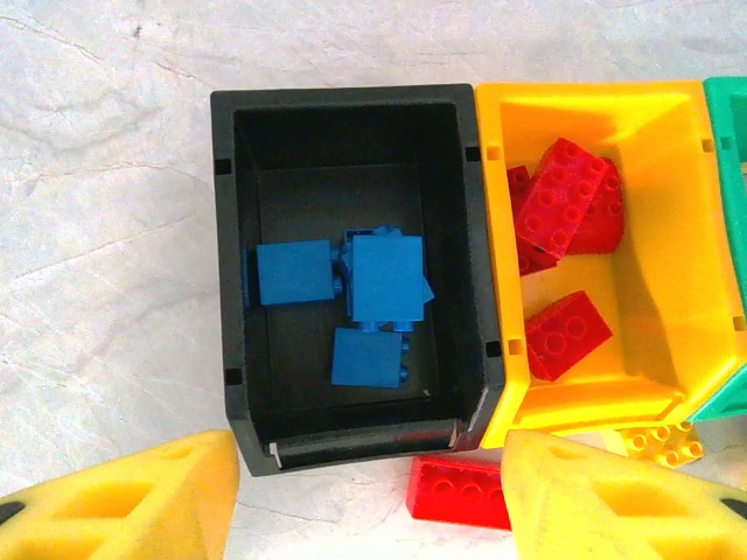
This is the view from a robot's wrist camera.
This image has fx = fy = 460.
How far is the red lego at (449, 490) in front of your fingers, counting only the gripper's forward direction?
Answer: 10.7 centimeters
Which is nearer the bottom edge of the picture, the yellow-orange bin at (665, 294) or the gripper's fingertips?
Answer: the gripper's fingertips
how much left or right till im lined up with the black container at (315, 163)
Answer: left: 3.0 centimeters
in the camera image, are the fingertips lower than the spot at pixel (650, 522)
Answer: no
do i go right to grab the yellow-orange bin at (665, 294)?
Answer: yes
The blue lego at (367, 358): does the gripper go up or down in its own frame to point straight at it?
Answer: down
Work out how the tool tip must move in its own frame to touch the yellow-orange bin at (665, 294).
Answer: right: 16.5 centimeters / down: 4.4 centimeters / forward: 15.4 centimeters
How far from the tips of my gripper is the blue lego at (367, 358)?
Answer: 16.3 centimeters
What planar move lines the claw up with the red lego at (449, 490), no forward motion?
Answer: right: 4.5 centimeters / down: 14.1 centimeters
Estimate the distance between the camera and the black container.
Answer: 27.2 centimeters
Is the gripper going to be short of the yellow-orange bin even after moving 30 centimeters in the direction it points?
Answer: no
